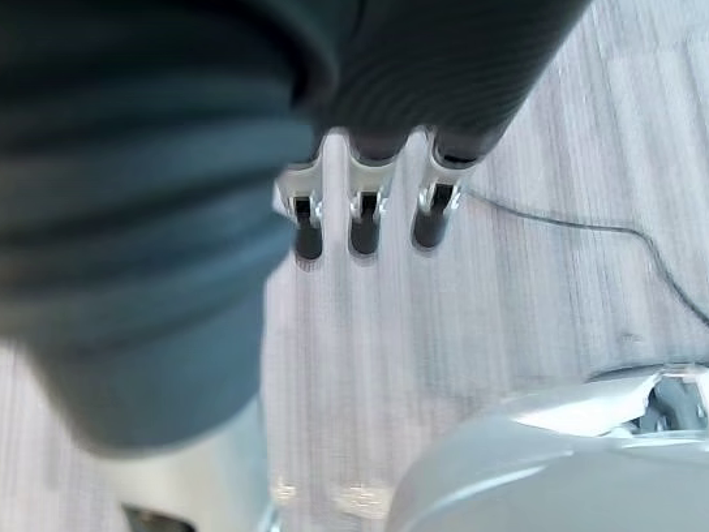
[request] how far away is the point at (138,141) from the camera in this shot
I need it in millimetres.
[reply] That's 43 millimetres.
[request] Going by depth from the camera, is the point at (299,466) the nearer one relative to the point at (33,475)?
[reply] yes
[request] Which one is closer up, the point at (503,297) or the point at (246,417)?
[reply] The point at (246,417) is in front.
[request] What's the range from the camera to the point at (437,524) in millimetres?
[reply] It's roughly 194 millimetres from the lens.
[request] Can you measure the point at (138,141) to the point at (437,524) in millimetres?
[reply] 219 millimetres
